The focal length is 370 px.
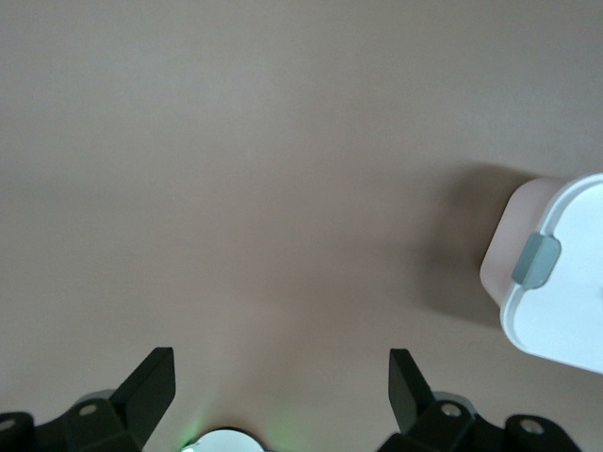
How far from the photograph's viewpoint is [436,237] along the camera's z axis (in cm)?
58.2

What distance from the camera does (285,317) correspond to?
629 mm

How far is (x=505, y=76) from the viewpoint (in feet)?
1.689

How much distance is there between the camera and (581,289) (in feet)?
1.440

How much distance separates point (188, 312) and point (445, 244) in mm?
445

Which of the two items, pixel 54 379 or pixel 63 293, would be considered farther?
pixel 54 379

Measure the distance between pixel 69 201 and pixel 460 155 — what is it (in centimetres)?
61.9

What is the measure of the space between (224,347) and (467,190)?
485 mm

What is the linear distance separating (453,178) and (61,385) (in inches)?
31.12

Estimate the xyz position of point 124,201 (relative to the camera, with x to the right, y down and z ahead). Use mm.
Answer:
(-288, -45, 583)

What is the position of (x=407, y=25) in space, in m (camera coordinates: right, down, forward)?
(0.143, -0.283, 0.502)

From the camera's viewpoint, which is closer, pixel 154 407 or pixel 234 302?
pixel 154 407

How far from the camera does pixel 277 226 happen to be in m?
0.586

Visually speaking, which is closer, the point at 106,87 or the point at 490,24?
the point at 490,24

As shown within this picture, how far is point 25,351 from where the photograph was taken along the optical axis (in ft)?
2.182

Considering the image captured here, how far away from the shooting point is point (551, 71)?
0.511 m

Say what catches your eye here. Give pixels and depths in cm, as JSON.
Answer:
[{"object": "box", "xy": [561, 293], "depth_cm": 44.0}]

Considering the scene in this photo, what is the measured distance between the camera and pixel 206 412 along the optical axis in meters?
0.688
